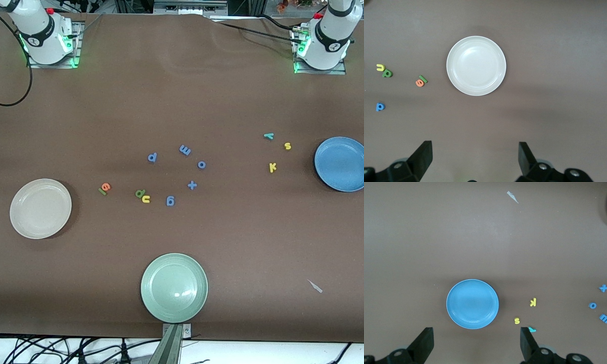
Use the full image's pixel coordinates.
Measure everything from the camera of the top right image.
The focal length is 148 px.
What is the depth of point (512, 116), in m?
0.561
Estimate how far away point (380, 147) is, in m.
0.594
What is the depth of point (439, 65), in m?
0.512
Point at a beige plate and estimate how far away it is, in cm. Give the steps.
Position in the image: (476, 65)
Edges: (446, 66), (506, 66)
Span in the image = 506 - 446 = 60 px
Actual span: about 19.9 cm
Distance = focal length * actual span / span in the image = 148 * 19.9 / 60 = 49.1 cm
